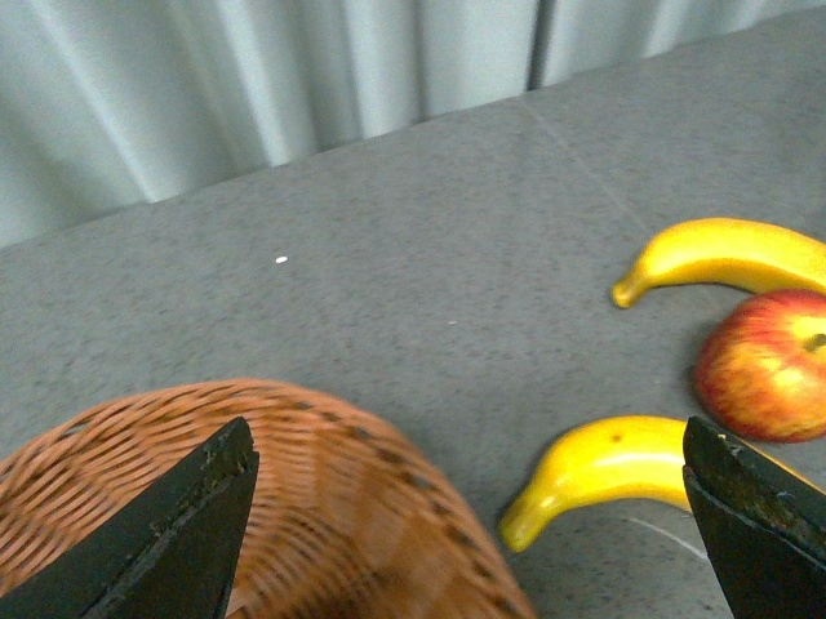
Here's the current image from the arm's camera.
Question: In which lateral direction, left or right, does the banana at pixel (755, 257) sit relative to the gripper?
Answer: right

Question: sideways move needed to align with the apple basket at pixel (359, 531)? (in centimetres)
Answer: left by 3.3

Question: How far in the gripper's pointing direction does the banana at pixel (755, 257) lie beyond the fingertips? (in centimetres)
Answer: 20.5

Question: Estimate depth: the apple basket. (in centimetres)
Answer: 23.0

